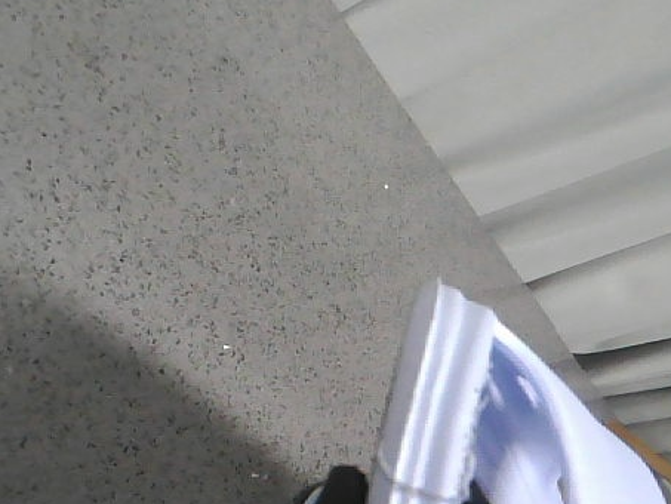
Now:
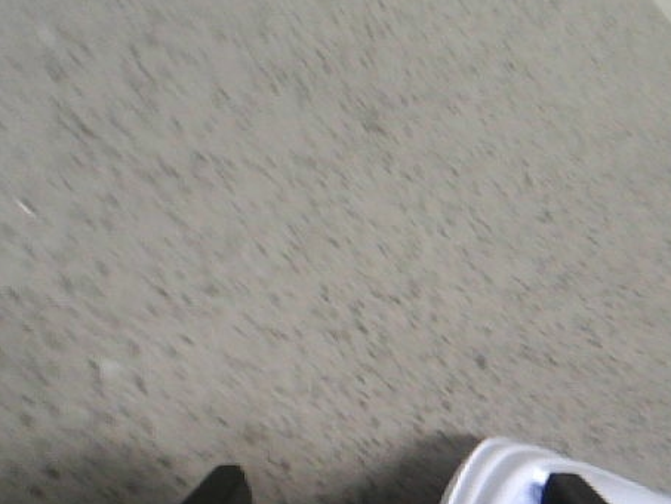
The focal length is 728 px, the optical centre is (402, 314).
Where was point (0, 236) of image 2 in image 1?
out of view
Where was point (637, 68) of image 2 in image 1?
[336, 91]
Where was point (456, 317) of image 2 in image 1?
[138, 214]
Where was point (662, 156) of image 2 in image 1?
[345, 158]
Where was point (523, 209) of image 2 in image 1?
[212, 158]
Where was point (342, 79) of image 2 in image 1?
[70, 23]
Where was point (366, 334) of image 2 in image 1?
[57, 201]
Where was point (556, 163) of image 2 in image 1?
[247, 135]
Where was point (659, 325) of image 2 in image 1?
[315, 272]
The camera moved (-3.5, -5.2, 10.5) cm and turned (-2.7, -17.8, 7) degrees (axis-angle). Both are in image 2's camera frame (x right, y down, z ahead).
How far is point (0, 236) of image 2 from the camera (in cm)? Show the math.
Match in image 1: out of view, so can't triangulate
Depth ≈ 14.6 cm
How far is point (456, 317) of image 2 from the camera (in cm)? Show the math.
Match in image 1: (138, 214)
Lens distortion: small
Corrected for the turn = (138, 214) rotated by (2.7, 17.8, -7) degrees = (362, 204)
Shift in y = 204 − 317 = -113 px
Pixels from centre = 204 − 314 = -110 px
Depth = (focal length × move down − pixels from centre × move ahead) ÷ shift = (728 × (-5.2) − (-110) × 10.5) ÷ (-113) = (-3785.6 − (-1155)) ÷ (-113) = -2630.6 ÷ (-113) = 23.3 cm
